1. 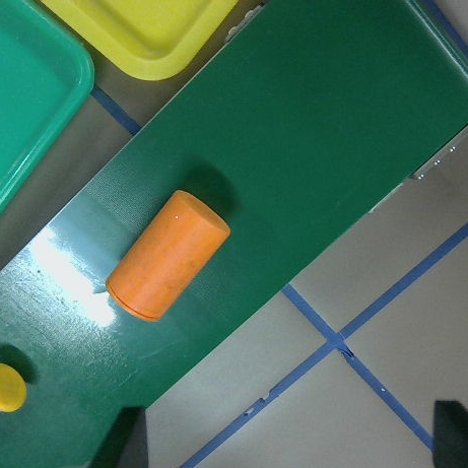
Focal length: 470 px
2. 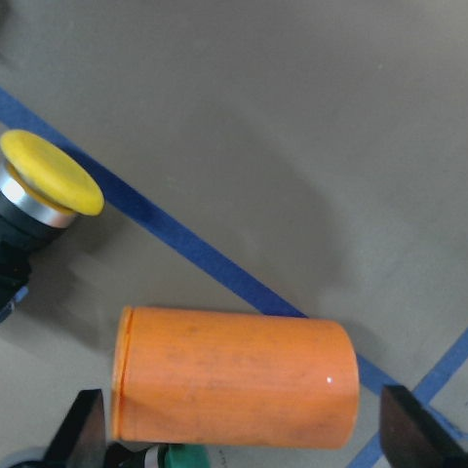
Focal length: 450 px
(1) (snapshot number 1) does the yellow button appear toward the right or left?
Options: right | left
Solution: left
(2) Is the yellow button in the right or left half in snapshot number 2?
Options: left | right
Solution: left
